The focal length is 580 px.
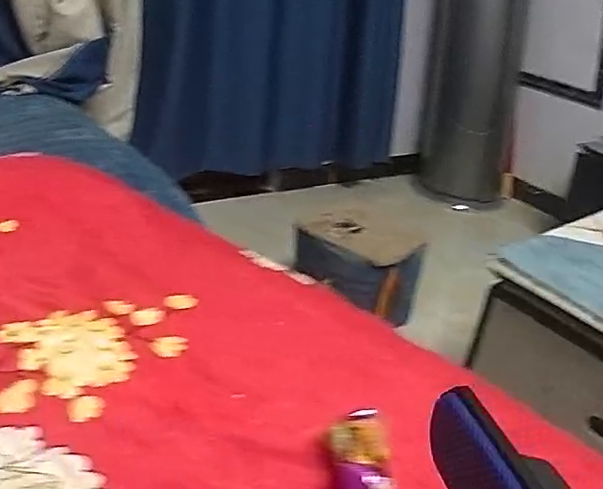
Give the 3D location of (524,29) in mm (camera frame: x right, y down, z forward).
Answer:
(994, -903, 2250)

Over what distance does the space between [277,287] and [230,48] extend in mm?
1637

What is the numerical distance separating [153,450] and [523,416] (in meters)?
0.22

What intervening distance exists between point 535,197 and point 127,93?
1.84 meters

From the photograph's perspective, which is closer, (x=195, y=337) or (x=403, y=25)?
(x=195, y=337)

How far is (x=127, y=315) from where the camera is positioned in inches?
14.19

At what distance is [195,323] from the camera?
366 mm

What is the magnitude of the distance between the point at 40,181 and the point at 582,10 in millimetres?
2355

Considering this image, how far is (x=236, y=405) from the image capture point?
30.4 centimetres

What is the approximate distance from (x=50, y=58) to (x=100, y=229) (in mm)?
1164

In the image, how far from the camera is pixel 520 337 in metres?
0.89

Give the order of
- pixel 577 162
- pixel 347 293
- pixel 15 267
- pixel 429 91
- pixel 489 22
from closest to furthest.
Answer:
1. pixel 15 267
2. pixel 347 293
3. pixel 577 162
4. pixel 489 22
5. pixel 429 91

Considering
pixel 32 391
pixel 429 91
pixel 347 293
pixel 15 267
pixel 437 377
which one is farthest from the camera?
pixel 429 91

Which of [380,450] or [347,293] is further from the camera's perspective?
[347,293]

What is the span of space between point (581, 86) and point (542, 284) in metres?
1.78

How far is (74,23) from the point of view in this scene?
1.41 m

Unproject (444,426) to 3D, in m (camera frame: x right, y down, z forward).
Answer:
(0.030, 0.036, 0.111)

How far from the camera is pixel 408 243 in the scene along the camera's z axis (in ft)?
4.68

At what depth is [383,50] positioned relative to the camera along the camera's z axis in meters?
2.22

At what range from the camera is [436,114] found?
7.958 feet

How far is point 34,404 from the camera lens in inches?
10.89

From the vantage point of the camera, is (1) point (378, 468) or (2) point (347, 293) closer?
(1) point (378, 468)

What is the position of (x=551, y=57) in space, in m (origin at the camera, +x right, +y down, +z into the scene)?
(1.130, -0.799, 2.290)
